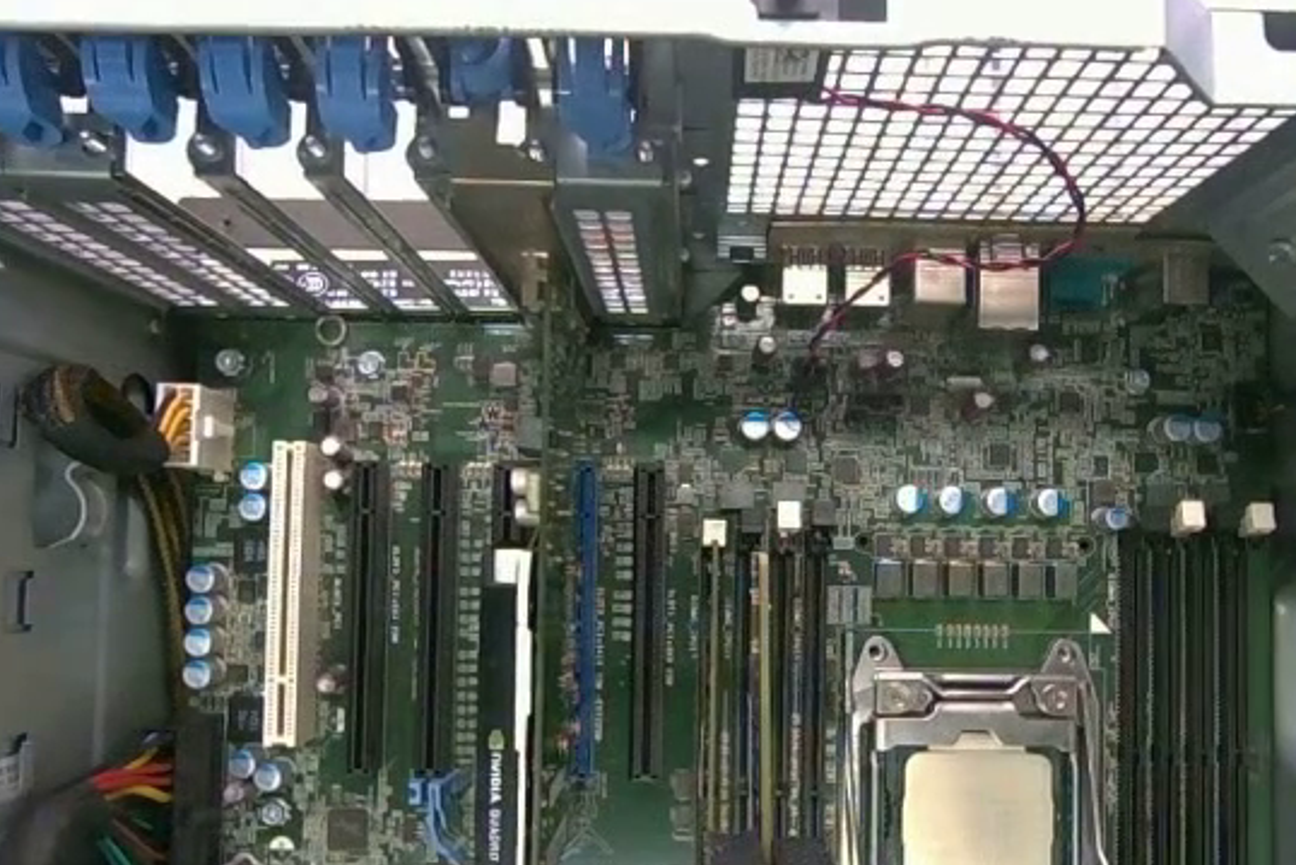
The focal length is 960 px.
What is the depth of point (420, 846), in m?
0.277
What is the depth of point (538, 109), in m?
0.173
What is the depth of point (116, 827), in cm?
23.5
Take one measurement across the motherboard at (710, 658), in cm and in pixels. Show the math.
Actual size: about 31.5 cm
Edge pixels: (197, 693), (1264, 622)
Size in pixels = sqrt((1264 - 197)^2 + (693 - 622)^2) = 1069 px
